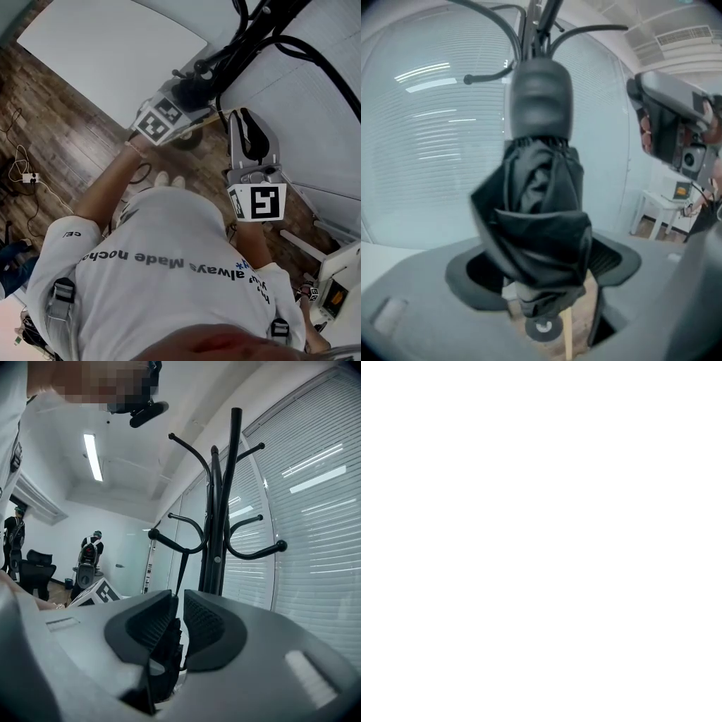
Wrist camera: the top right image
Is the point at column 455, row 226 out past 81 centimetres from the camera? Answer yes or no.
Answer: no
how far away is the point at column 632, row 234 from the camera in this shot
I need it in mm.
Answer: 1530 millimetres
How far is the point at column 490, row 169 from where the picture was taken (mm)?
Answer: 502 millimetres
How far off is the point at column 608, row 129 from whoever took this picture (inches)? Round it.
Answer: 33 inches
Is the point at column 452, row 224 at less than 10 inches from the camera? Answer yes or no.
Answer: no
